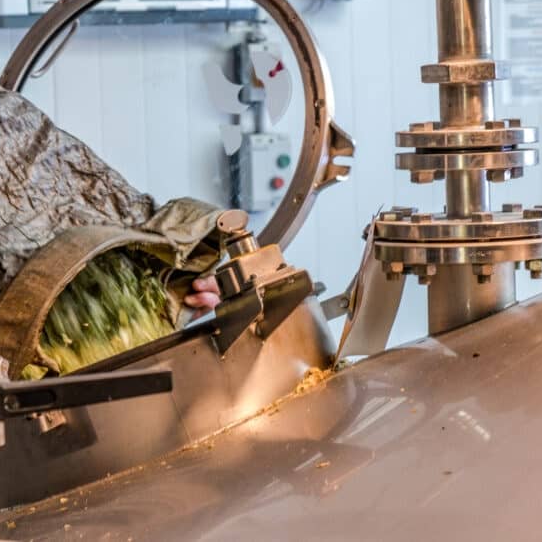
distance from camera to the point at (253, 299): 206 cm
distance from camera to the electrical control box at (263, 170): 473 cm
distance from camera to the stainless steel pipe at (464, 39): 215 cm
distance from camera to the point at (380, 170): 508 cm
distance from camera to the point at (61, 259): 210 cm
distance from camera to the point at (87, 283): 220 cm
